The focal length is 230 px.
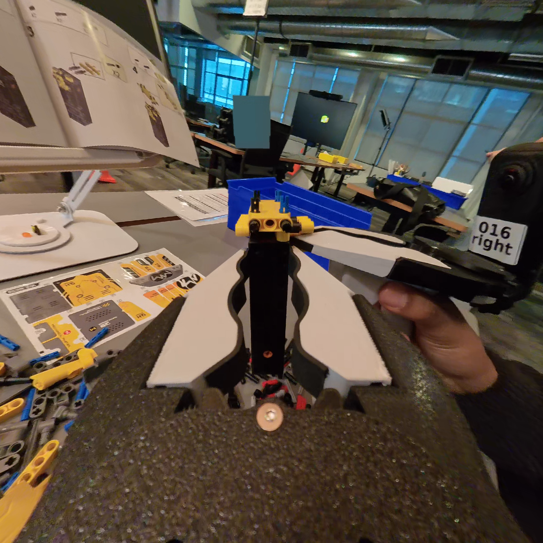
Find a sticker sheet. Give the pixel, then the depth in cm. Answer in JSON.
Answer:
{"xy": [97, 296], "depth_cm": 26.7}

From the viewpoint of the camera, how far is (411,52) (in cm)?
455.4

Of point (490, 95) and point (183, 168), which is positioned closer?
point (183, 168)

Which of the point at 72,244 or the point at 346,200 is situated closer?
the point at 72,244

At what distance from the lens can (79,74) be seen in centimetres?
22.6

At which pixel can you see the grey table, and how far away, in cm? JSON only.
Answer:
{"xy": [188, 243], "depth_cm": 42.1}

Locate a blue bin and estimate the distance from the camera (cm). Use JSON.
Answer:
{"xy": [308, 202], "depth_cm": 60.5}

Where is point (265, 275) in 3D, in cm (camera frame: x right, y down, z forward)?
(-0.4, 0.2, 13.5)

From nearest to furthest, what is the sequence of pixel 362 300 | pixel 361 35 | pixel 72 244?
pixel 362 300
pixel 72 244
pixel 361 35

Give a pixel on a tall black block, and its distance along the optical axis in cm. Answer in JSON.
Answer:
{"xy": [268, 308], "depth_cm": 14.0}

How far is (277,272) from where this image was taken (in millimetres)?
135

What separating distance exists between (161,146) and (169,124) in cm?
4.3

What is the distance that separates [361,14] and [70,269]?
5.66 metres

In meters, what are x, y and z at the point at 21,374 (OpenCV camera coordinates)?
(-0.196, 0.080, 0.179)

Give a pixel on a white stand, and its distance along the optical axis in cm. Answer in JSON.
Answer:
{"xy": [88, 241], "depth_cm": 34.6}

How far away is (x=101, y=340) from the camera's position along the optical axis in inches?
8.83

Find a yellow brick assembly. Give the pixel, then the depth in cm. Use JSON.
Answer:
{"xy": [269, 221], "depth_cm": 12.7}

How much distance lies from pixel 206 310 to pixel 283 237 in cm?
6.4

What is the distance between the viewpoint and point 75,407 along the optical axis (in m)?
0.17

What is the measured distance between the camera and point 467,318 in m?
0.47

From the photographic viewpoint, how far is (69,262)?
0.978 feet

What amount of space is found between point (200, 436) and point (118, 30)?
407 mm

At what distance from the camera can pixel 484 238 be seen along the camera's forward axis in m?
0.18
